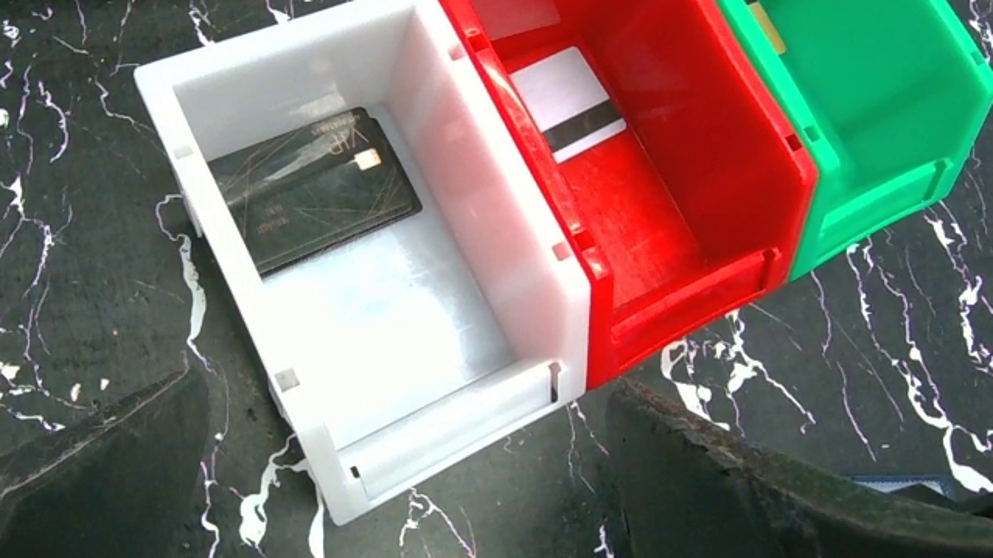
<question>Suppose the black card at pixel column 316, row 188 gets flicked horizontally so it crosses the whole picture before leaving. Does it go left or right?</question>
<answer>Right</answer>
<question>A vertical line starts at the photo's centre and slides sideways. To reach a side edge without ever crossing the black card at pixel column 316, row 188, which way should it slide, right or left?</question>
<answer>Right</answer>
